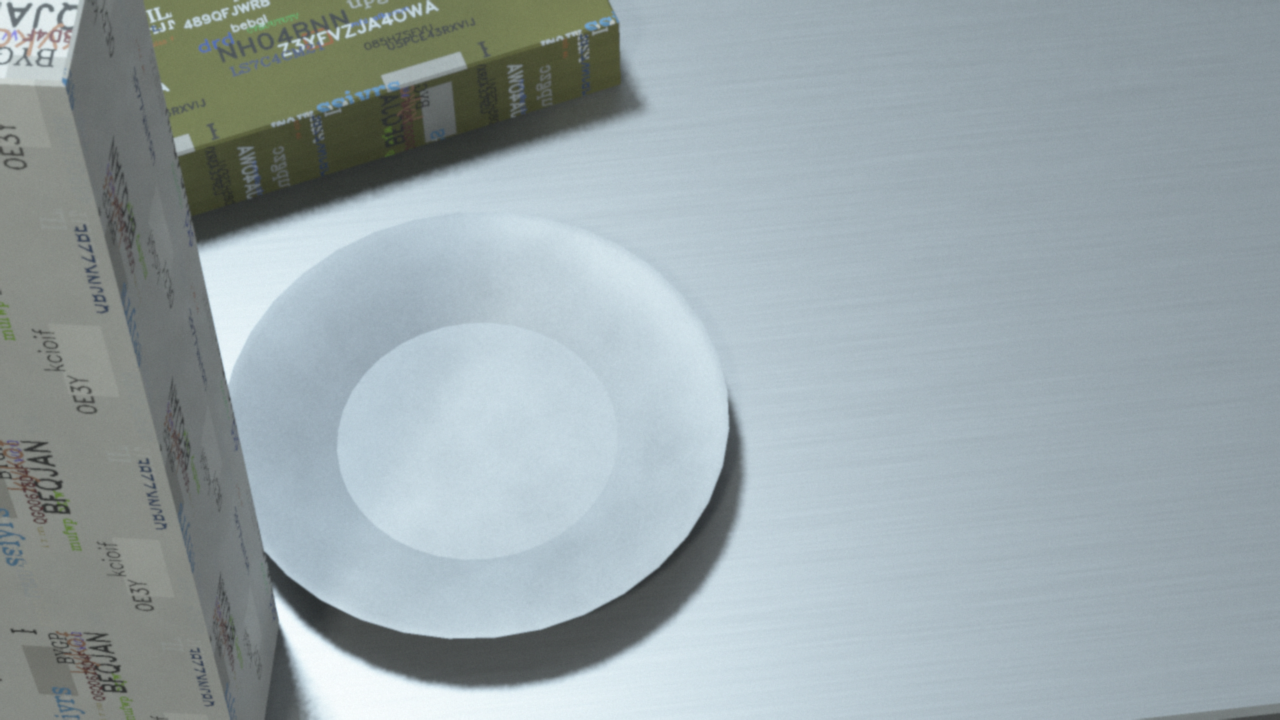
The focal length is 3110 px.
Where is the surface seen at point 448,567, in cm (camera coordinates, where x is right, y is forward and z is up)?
(-5.4, 88.2, -5.9)

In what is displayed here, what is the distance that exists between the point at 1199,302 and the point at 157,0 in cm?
33.3

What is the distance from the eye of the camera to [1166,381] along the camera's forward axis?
922 mm

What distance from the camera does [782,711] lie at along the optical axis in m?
0.86

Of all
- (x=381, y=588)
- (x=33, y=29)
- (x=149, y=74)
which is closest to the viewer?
(x=33, y=29)

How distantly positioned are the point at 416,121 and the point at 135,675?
0.24 meters

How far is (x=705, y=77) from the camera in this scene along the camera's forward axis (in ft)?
3.24

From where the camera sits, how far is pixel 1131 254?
0.95m

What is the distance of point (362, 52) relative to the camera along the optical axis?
3.132 feet

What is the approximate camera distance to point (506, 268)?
934 millimetres

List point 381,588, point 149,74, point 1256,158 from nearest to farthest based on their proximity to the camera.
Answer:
1. point 149,74
2. point 381,588
3. point 1256,158

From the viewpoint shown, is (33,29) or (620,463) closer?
(33,29)

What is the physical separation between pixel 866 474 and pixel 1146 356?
0.309ft

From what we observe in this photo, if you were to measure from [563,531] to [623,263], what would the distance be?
0.09 m

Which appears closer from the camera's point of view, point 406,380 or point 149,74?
point 149,74

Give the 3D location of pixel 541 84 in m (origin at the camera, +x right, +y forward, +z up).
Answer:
(-0.031, 0.971, 0.086)

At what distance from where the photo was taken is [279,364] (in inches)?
35.95

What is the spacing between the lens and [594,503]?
35.28 inches

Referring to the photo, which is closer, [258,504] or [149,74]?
[149,74]

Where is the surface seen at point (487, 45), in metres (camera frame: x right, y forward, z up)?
(-0.047, 0.955, 0.097)

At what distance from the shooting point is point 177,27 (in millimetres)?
961

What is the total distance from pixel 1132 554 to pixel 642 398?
148mm

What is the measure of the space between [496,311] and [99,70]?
0.32m
